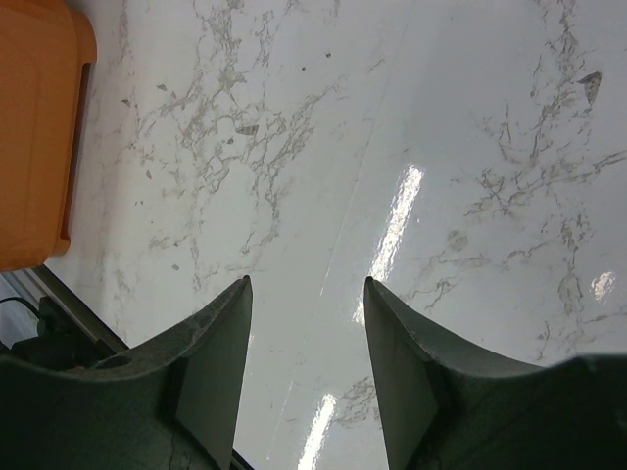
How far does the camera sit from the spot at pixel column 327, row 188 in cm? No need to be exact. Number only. 29
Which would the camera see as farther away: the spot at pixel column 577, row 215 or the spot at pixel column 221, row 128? spot at pixel column 221, row 128
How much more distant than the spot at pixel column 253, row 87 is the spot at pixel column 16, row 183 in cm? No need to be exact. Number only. 10
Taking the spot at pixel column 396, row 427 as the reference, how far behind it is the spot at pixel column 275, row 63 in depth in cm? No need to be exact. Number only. 21
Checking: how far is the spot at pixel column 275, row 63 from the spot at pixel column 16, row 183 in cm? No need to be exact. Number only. 33
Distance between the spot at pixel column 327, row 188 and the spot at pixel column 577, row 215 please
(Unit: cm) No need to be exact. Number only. 16
